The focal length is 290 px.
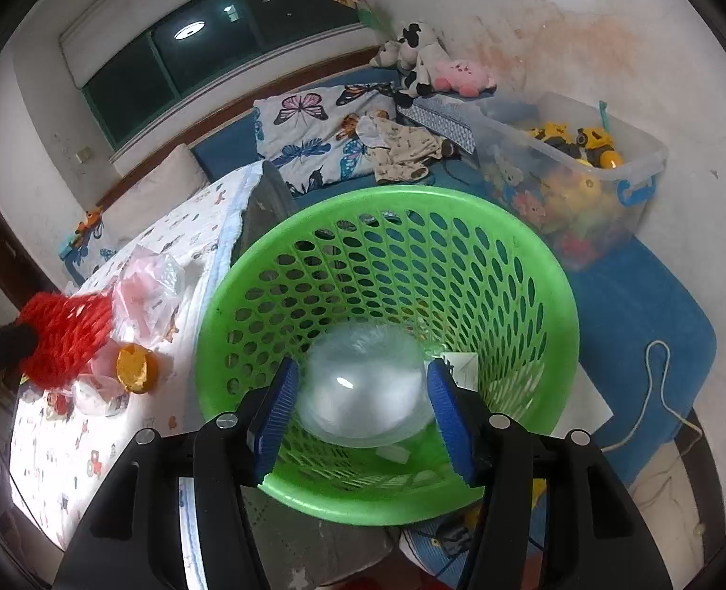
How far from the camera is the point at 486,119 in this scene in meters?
0.484

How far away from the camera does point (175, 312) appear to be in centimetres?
26.8

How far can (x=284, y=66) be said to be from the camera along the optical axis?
4.548ft

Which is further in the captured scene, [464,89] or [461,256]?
[464,89]

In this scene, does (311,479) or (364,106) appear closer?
(311,479)

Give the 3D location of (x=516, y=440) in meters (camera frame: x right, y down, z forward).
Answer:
(0.043, 0.040, 0.065)

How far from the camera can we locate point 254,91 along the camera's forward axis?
1.171m

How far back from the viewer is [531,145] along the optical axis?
38.9 centimetres

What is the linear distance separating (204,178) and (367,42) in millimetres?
1394

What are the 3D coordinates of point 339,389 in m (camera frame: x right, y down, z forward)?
(-0.010, 0.043, 0.127)

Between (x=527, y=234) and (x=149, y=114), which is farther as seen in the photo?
(x=149, y=114)

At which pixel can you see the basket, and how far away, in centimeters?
[516,268], 20.8 centimeters

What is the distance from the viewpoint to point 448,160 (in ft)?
2.893

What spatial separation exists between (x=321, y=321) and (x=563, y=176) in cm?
46.4

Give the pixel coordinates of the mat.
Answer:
[644, 306]

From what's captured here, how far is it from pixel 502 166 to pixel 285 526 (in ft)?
2.321

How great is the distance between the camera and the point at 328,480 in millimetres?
153

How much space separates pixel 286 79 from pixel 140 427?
1.591 meters

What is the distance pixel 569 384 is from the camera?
12.0cm
